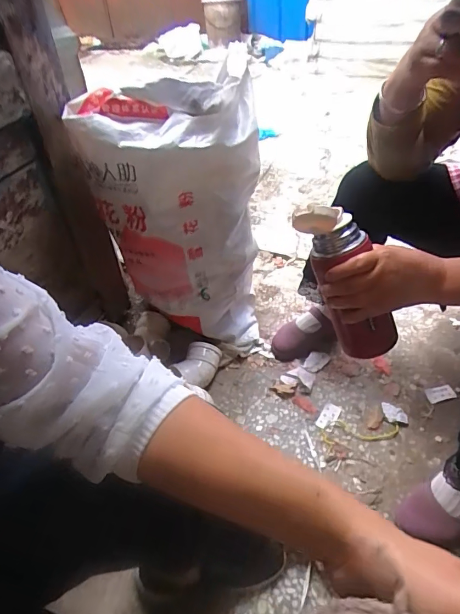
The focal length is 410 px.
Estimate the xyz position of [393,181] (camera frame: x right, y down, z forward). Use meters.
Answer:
(0.291, -0.224, 0.736)

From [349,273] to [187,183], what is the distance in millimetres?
374

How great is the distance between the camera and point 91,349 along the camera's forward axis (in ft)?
0.998

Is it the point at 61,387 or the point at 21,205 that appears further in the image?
the point at 21,205

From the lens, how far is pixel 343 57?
2.362m

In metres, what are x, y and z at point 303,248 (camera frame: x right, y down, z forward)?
(0.233, -0.185, 1.304)

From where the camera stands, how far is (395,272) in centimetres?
48.0

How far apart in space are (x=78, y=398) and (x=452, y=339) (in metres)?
0.996

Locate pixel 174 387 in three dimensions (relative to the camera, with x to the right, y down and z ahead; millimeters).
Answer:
(-44, 63, 324)

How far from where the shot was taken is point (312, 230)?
0.486 meters

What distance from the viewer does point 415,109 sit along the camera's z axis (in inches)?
21.43

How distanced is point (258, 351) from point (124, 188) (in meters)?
0.498

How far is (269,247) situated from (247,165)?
0.577 meters

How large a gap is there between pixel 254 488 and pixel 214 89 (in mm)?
635

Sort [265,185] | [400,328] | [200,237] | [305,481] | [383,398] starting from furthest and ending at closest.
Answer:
[265,185]
[400,328]
[383,398]
[200,237]
[305,481]

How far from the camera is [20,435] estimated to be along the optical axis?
0.973 ft

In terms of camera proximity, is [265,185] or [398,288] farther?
[265,185]

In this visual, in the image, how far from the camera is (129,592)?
0.664m

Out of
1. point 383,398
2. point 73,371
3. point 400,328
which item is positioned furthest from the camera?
point 400,328

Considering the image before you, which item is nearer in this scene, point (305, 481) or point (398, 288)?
point (305, 481)

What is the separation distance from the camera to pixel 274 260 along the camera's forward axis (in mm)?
1269

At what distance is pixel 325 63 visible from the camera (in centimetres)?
244.6

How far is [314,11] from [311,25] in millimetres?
75
